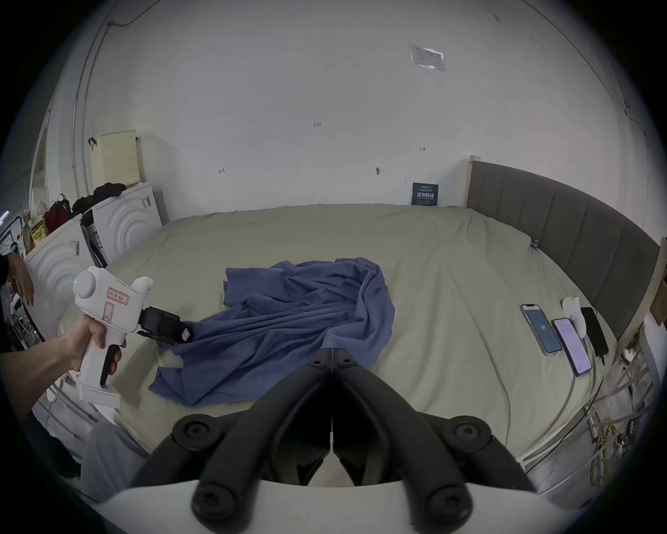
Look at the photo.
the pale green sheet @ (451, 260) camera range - 20 in.
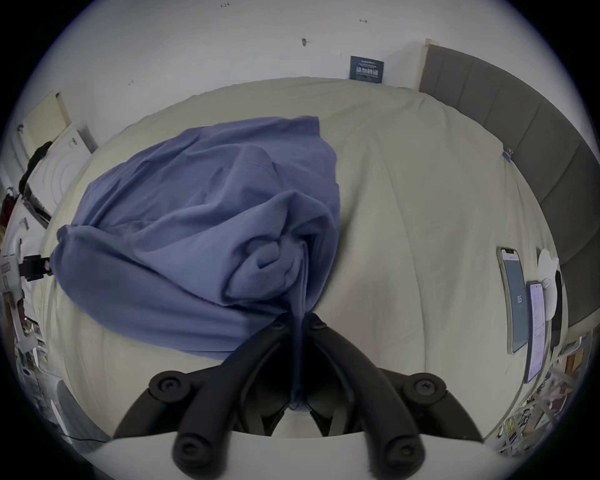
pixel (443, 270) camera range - 5 in.
